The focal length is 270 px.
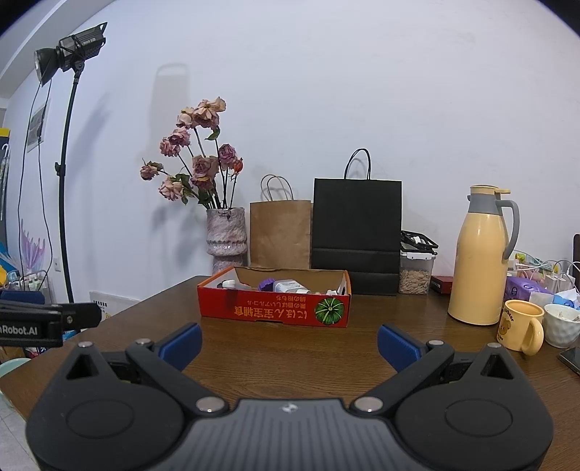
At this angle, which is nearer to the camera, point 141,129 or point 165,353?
point 165,353

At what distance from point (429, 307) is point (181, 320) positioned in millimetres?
598

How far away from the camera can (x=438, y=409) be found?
0.05 metres

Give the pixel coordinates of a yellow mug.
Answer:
[520, 326]

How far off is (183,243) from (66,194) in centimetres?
91.7

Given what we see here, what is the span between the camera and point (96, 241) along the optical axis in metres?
1.08

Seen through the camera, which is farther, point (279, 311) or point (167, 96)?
point (167, 96)

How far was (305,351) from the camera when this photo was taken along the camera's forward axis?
0.43 metres

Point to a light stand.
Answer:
(61, 187)

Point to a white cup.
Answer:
(564, 324)

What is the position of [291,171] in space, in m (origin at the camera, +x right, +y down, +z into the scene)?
(0.000, -0.290, 0.838)

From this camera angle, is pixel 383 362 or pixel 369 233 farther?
pixel 369 233

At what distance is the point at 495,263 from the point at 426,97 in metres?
0.60

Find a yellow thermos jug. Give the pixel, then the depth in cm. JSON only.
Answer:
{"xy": [480, 261], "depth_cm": 46.9}

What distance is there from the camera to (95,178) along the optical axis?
1015 millimetres

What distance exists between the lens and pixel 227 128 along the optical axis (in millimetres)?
850

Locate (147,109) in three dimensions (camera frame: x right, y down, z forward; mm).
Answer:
(-613, -649, 896)

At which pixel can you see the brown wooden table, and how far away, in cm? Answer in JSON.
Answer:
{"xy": [286, 348], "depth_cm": 44.4}

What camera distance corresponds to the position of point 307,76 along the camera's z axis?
759 millimetres

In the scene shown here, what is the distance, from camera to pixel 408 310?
61.1 centimetres

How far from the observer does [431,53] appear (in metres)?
0.64

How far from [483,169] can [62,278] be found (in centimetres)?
213.8

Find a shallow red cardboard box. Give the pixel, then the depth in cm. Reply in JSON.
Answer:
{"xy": [274, 312], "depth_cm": 54.0}
